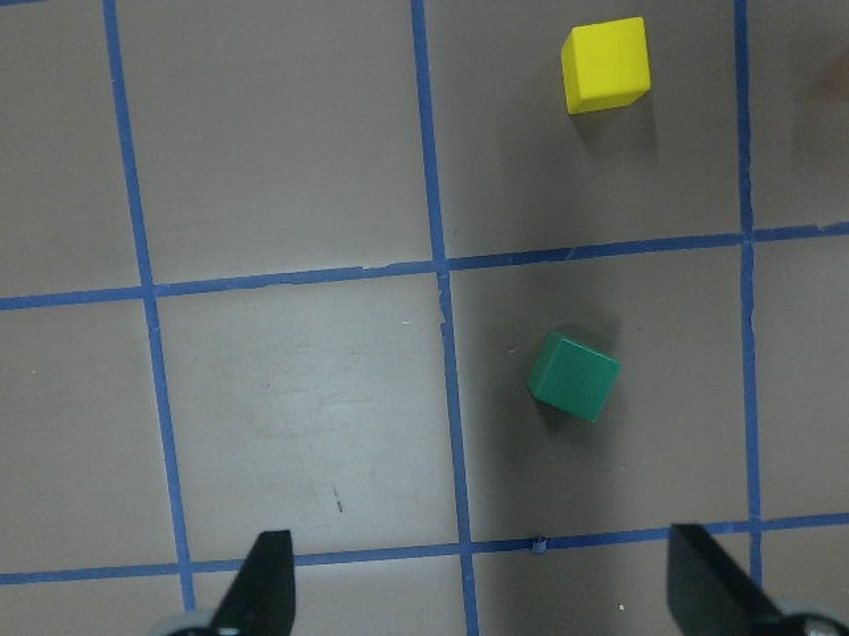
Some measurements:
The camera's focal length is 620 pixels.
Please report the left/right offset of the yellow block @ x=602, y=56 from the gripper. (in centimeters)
Right: 10.6 cm
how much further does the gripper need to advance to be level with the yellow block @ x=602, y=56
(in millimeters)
Around 290 mm
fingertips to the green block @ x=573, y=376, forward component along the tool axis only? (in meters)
Around 0.288 m
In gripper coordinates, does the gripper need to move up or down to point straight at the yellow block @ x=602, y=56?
Up
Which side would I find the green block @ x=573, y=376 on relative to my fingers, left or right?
Right
